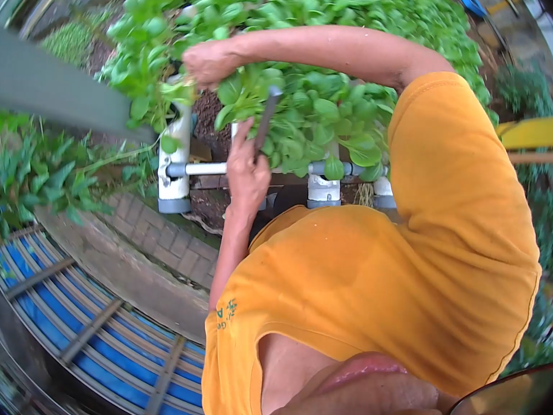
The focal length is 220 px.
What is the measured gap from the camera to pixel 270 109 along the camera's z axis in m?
0.275

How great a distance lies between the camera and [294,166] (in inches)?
16.70

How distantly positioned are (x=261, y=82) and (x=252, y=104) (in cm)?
5.8

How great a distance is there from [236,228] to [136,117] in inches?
11.25

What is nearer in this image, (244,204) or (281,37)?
(281,37)

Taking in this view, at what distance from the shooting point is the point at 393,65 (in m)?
0.160

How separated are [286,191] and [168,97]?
1.620 feet

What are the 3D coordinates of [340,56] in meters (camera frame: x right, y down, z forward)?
(0.067, -0.152, 0.180)

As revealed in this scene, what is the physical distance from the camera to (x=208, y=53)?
0.221m

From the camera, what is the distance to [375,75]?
0.186 metres

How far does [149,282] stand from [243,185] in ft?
5.088

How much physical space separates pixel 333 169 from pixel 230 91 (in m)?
0.243

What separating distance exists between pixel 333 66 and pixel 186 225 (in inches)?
58.37

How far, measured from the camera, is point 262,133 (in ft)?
1.037

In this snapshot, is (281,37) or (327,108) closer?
(281,37)

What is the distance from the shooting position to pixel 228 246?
0.362m

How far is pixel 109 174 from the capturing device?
395mm

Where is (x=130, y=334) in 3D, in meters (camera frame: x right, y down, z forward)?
(-1.060, 0.948, 1.153)

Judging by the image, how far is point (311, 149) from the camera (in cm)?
39.9

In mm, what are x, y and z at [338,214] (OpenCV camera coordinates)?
(75, 8, 261)
